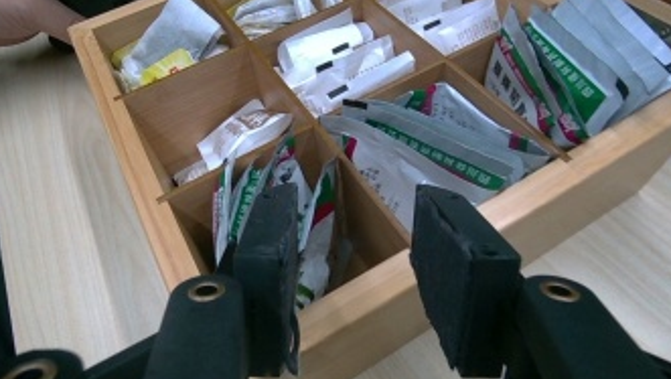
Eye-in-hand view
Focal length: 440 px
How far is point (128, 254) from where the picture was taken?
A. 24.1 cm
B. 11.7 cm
A
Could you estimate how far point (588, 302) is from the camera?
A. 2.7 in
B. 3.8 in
A
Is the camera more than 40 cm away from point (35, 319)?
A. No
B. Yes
A
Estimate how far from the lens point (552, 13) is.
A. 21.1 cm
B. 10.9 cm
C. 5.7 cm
A
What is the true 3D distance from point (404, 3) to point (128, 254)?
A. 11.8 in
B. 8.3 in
B
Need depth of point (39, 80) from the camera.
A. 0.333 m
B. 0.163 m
A
